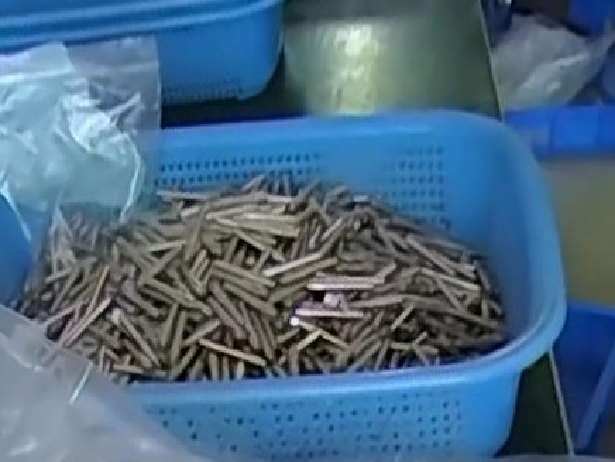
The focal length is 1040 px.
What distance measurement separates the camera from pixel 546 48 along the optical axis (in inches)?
110.29

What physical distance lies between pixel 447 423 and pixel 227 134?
0.720 ft

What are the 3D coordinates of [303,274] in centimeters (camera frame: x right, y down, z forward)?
(-0.2, 2.0, 46.3)

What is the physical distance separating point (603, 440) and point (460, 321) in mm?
1165

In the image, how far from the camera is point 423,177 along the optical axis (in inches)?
21.29

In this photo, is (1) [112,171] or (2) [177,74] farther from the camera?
(2) [177,74]

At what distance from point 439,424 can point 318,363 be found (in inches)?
2.66

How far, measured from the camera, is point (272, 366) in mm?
432

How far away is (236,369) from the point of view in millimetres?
432

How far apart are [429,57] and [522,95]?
6.366ft

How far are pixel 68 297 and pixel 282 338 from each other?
11.7cm

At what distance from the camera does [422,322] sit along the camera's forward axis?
0.463 meters

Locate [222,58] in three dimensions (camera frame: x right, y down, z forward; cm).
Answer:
(-6.0, -12.0, 72.6)

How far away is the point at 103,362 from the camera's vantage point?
44.9cm

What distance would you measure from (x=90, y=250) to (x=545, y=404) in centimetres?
24.7

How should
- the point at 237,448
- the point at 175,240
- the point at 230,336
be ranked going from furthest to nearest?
the point at 175,240 > the point at 230,336 > the point at 237,448

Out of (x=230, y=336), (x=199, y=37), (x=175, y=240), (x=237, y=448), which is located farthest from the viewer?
(x=199, y=37)

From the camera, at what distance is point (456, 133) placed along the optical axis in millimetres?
516

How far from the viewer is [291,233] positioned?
0.480 metres

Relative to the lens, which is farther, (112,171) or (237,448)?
(112,171)

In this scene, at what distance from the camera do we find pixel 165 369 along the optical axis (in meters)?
0.427

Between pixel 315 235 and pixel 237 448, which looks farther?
pixel 315 235

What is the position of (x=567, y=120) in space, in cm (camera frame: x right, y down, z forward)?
(58.7, -24.7, 238.3)
